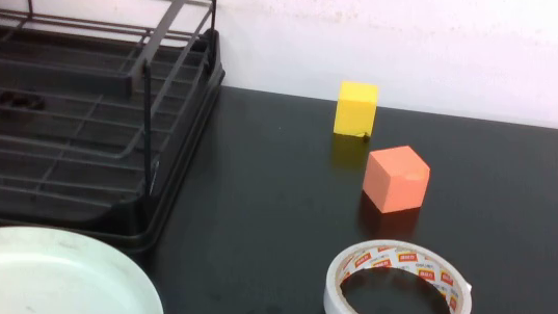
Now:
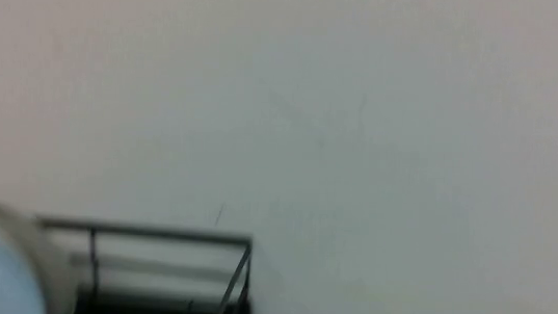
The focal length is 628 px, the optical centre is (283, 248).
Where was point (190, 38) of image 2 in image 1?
out of view
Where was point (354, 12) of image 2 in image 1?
out of view
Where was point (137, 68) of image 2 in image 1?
out of view
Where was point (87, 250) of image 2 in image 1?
out of view
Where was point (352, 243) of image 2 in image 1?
out of view
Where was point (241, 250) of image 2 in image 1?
out of view
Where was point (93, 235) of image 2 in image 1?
out of view
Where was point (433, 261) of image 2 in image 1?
out of view
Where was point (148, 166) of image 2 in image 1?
out of view
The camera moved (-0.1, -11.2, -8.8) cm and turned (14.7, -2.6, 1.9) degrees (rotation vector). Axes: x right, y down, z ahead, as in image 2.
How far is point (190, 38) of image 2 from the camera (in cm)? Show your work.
Match in image 1: out of view, so can't triangulate
Depth ≈ 63.7 cm
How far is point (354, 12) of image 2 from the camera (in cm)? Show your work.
Match in image 1: out of view, so can't triangulate
Depth ≈ 61.5 cm
